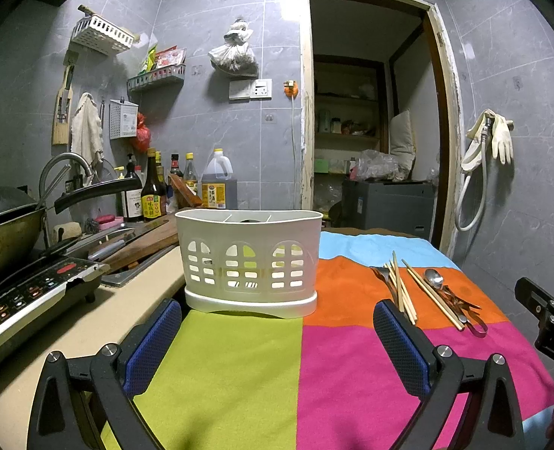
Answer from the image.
Prompt: For the spot at [284, 384] and the white holder at [249, 261], which is farther from the camera?
Response: The white holder at [249, 261].

Prompt: is the spot at [176, 240] closer than 100 centimeters to the camera
Return a boolean.
Response: True

Prompt: Give me the direct distance from the spot at [256, 393] to the white holder at [249, 261].
Response: Roughly 14.6 centimeters.

Prompt: Which is closer to the camera if you compare the spot at [435, 102] and the spot at [338, 341]?
Response: The spot at [338, 341].

Prompt: Give me the range from the camera to the spot at [382, 364].
Response: Roughly 18.8 centimeters.

Prompt: What distance is the spot at [426, 400] from the camera at?
Response: Roughly 4.2 centimeters.

Prompt: Are the camera and the spot at [256, 393] less than 7 centimeters apart? Return a boolean.
Response: False

Prompt: From the spot at [284, 384], how far is the spot at [435, 102]?
Response: Roughly 164.9 centimeters.

